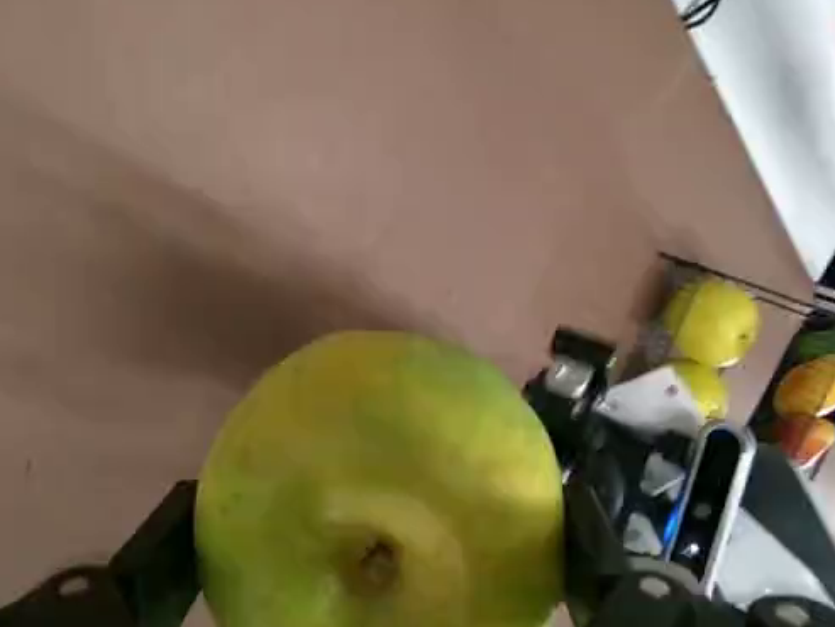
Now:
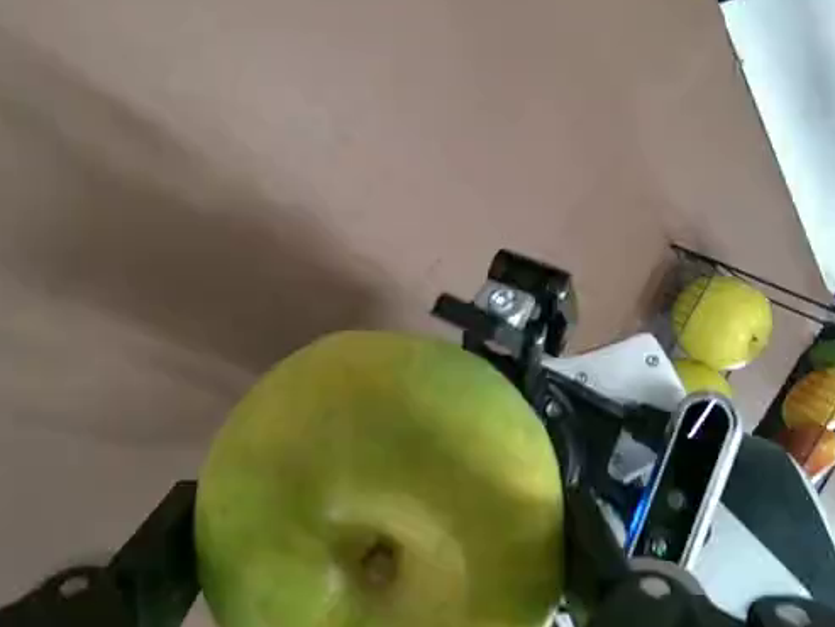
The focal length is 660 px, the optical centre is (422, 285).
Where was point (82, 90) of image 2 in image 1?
[123, 178]
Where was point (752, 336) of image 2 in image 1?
[742, 334]
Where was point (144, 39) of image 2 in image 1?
[175, 127]
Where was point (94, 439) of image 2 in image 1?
[146, 486]
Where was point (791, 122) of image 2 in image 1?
[764, 128]
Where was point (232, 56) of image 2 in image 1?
[252, 132]
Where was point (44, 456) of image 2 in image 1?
[103, 506]
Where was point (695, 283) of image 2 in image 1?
[684, 289]
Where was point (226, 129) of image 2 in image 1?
[249, 197]
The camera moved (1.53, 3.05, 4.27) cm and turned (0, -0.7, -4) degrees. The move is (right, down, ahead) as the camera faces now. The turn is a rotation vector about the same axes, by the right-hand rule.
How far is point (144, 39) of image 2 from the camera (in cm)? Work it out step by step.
Match in image 1: (175, 127)
Lens distortion: small
Corrected for the turn = (175, 127) rotated by (0, 0.7, 4) degrees = (196, 111)
Parallax in y = 111 - 39 = 72 px
Pixels from centre = 111 - 285 = -174 px
Depth = (focal length * move down - pixels from centre * move ahead) / parallax = (660 * 3.05 - (-174) * 4.27) / 72 = (2013 - (-742.98)) / 72 = 2755.98 / 72 = 38.3 cm
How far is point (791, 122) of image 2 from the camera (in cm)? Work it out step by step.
Match in image 1: (764, 128)
Lens distortion: small
Corrected for the turn = (764, 128) rotated by (0, 0.7, 4) degrees = (785, 152)
Parallax in y = 152 - 122 = 30 px
Pixels from centre = 152 - 285 = -133 px
Depth = (focal length * move down - pixels from centre * move ahead) / parallax = (660 * 3.05 - (-133) * 4.27) / 30 = (2013 - (-567.91)) / 30 = 2580.91 / 30 = 86.0 cm
